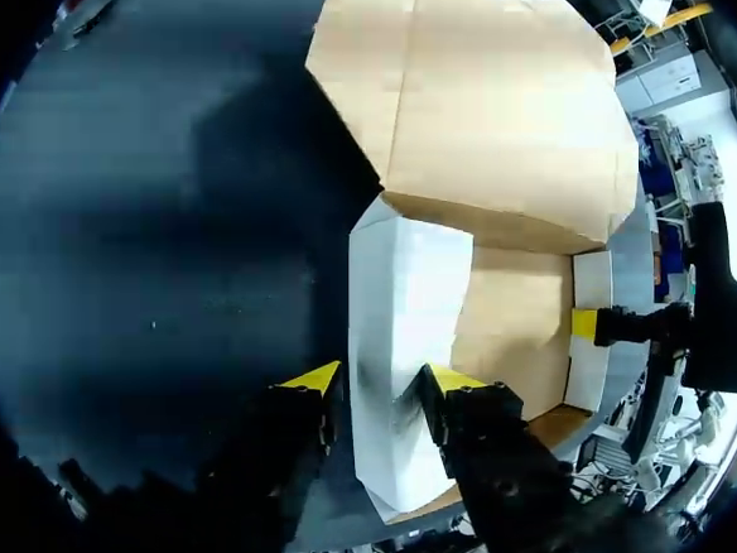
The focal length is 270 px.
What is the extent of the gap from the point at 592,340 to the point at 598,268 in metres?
0.057

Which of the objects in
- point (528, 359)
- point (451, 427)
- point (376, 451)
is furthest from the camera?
point (528, 359)

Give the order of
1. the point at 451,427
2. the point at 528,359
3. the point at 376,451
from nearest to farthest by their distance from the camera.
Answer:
the point at 451,427 < the point at 376,451 < the point at 528,359

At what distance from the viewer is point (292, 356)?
11.6 centimetres

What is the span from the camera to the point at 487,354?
0.146 meters

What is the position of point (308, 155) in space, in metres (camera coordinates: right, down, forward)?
(-0.031, -0.060, 0.121)

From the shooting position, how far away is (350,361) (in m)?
0.121

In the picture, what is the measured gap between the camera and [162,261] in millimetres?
99

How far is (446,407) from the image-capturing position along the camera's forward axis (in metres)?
0.078

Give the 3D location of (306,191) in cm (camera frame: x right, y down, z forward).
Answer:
(-3.0, -4.1, 12.1)

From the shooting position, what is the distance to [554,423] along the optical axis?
14.6 centimetres

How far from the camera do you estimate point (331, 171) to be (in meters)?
0.125

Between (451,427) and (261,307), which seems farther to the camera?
(261,307)

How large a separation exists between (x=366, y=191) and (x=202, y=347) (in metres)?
0.111

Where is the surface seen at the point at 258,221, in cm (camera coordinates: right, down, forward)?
(-5.1, -2.5, 11.4)

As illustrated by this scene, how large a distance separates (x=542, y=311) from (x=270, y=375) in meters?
0.180

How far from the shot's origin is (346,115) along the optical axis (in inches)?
3.01

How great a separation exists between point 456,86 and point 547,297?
0.158m

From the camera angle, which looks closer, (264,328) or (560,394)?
(264,328)

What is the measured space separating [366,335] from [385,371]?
18 millimetres

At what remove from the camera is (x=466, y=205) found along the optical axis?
0.099 meters

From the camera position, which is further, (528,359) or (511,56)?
(528,359)

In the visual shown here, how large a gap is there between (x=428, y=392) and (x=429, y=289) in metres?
0.041
